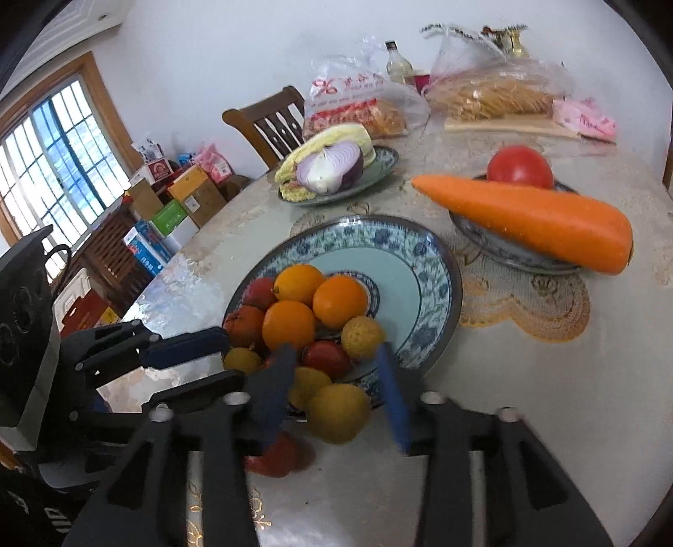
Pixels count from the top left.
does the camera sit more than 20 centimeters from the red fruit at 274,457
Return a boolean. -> False
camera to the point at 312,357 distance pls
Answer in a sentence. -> The point at 312,357 sits about 13.5 centimeters away.
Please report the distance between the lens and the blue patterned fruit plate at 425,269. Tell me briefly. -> Approximately 17.1 centimeters.
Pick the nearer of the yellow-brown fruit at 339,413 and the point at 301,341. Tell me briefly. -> Looks like the yellow-brown fruit at 339,413.
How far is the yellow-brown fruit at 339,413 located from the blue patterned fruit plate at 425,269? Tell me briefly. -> roughly 11.4 centimeters
